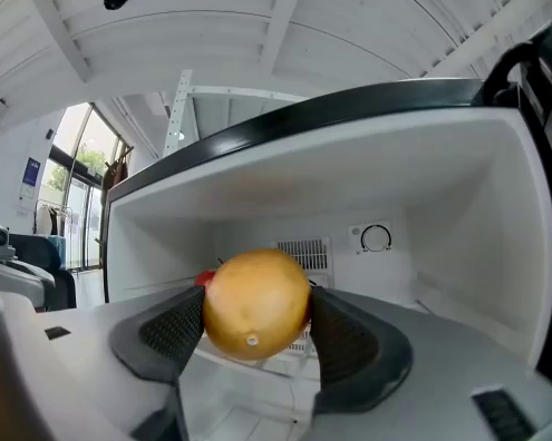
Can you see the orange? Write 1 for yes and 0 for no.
1
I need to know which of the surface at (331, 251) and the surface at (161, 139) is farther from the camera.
the surface at (161, 139)
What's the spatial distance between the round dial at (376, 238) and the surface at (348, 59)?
205.6 cm
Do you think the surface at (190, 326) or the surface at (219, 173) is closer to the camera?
the surface at (190, 326)
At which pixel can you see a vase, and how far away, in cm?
I don't see a vase.
